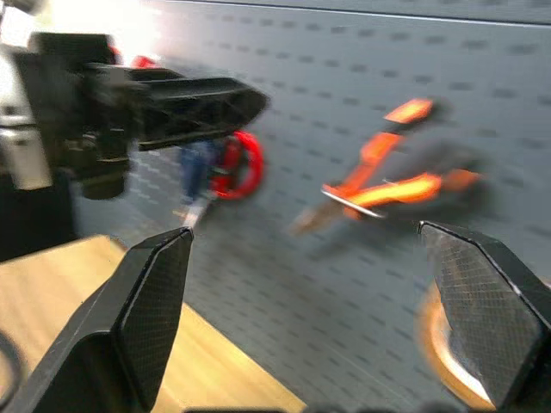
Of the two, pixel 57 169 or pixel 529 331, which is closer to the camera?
pixel 529 331

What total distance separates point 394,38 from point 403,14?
0.56 inches

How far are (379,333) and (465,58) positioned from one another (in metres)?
0.213

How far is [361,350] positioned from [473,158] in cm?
18.8

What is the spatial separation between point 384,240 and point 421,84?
113 mm

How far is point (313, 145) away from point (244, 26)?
0.408 feet

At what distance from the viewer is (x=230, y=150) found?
32.6 centimetres

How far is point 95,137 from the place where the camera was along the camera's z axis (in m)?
0.158

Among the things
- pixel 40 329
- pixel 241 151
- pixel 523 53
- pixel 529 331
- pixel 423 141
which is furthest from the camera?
pixel 40 329

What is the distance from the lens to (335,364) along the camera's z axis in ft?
1.060

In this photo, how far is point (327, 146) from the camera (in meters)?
0.270

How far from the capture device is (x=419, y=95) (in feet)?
0.715

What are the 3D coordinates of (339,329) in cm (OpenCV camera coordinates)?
(6.2, 11.3, 31.0)

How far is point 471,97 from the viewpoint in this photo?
0.201 meters

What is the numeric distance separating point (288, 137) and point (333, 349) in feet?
0.663

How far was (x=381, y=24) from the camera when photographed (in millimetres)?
223

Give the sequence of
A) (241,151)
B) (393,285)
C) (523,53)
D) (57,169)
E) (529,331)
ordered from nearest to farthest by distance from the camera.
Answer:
(529,331) → (57,169) → (523,53) → (393,285) → (241,151)

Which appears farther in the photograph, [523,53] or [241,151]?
[241,151]

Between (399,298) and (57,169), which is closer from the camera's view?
(57,169)

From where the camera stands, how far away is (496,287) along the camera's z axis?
0.233 ft

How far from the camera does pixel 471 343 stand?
0.264 feet

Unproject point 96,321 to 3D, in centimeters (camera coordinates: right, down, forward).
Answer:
(-3.2, 2.1, 6.2)

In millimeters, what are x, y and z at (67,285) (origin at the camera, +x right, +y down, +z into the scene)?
(-296, 113, 487)
